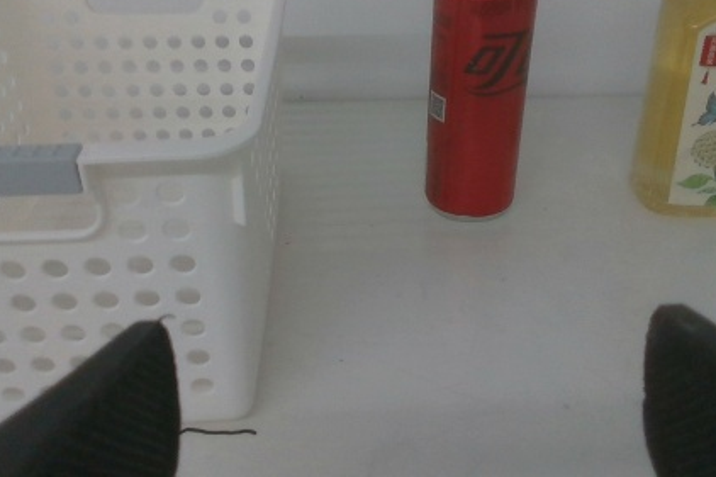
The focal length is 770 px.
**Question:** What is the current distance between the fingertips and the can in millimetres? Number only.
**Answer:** 308

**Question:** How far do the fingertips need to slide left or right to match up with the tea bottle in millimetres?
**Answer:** 173 right

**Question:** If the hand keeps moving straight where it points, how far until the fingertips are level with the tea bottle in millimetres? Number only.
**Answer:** 309

